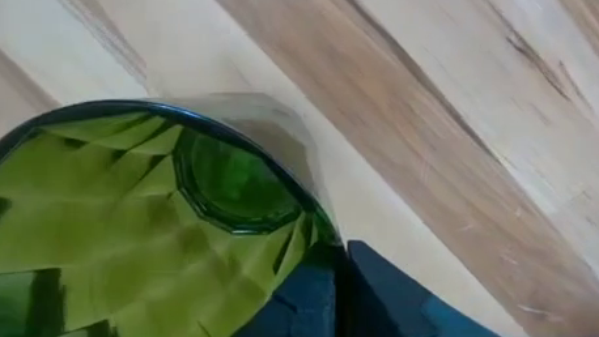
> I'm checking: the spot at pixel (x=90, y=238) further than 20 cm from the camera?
No
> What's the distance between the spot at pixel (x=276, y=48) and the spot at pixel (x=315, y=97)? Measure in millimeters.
approx 27 mm
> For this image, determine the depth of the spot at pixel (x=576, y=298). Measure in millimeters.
Maybe 211 mm.
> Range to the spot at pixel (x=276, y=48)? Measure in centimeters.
Approximately 19 cm.
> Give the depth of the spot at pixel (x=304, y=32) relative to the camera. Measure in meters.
0.18 m or so.
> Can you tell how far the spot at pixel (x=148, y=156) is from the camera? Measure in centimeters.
About 16 cm from the camera.
